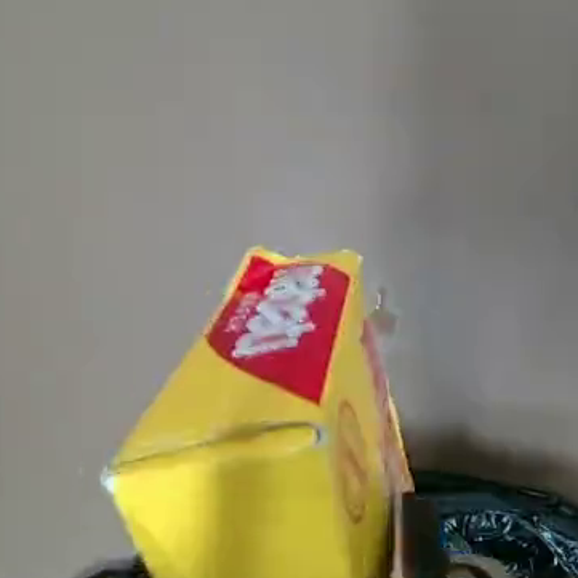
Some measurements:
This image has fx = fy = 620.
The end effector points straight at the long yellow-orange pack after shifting zero centimetres to the left and three centimetres up.
